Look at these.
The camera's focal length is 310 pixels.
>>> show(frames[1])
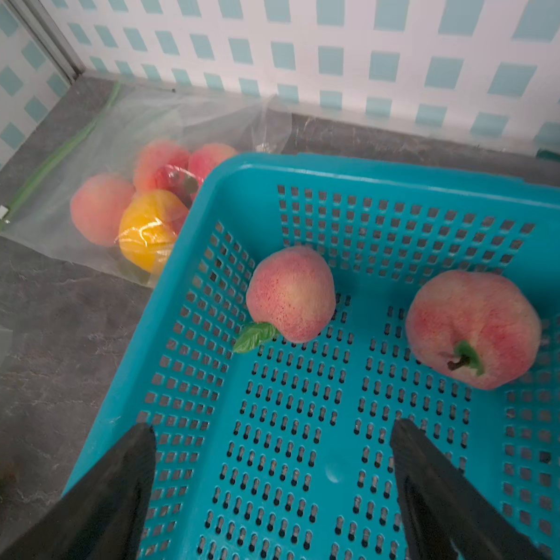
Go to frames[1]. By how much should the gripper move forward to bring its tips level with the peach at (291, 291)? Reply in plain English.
Along where the gripper points, the separation between its tips and the peach at (291, 291) is 133 mm.
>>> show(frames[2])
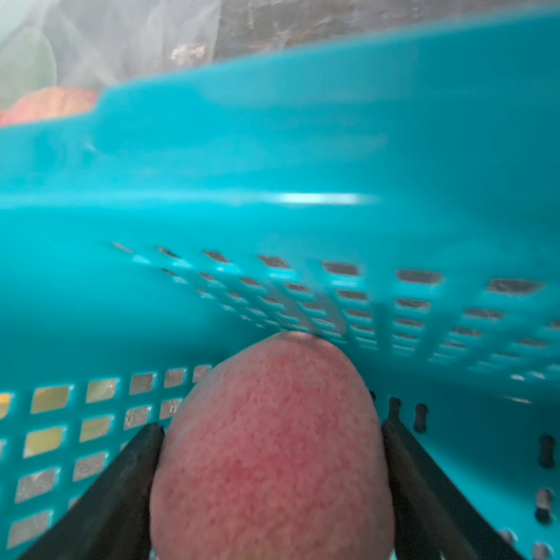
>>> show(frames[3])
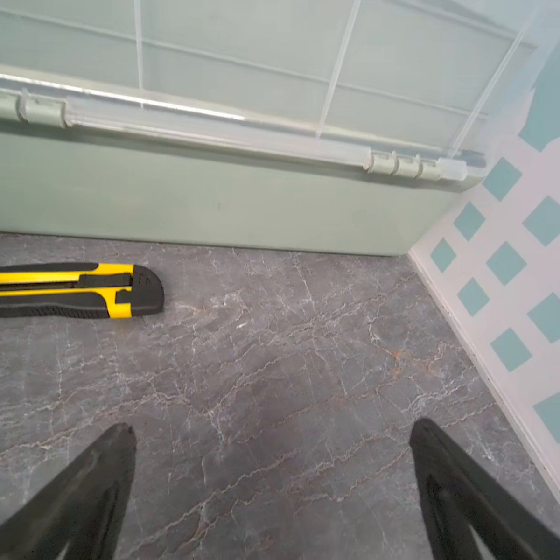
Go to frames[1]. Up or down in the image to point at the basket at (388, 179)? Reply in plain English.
For the jaws to point directly at the basket at (388, 179), the camera frame direction is up.
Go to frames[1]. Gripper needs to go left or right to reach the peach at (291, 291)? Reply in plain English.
Relative to the end effector, the peach at (291, 291) falls on the right.
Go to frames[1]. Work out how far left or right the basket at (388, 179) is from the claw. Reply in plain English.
Relative to the jaws, the side-to-side position of the basket at (388, 179) is 75 mm right.
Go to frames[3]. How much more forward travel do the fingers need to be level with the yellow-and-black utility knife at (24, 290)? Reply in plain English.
The along-axis distance from the fingertips to the yellow-and-black utility knife at (24, 290) works out to 113 mm.
